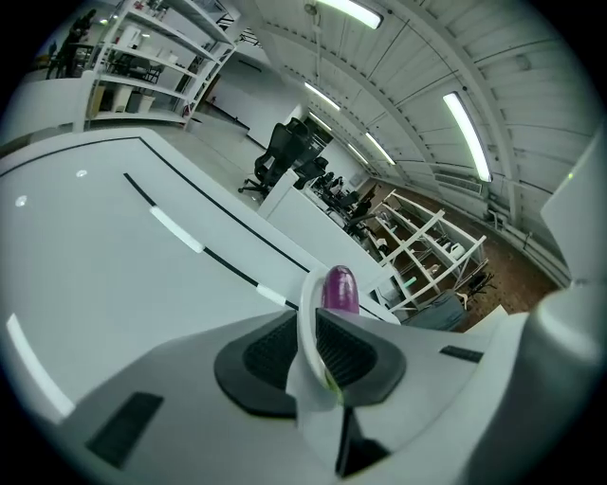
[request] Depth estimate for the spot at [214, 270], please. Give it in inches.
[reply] Around 4.6 in.
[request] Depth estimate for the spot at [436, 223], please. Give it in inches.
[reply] Around 80.8 in.
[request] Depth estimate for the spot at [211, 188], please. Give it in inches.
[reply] Around 7.3 in.
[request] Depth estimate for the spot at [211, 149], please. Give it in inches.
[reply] Around 82.4 in.
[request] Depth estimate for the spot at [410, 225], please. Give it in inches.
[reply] Around 99.4 in.
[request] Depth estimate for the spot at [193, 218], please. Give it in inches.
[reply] Around 5.2 in.
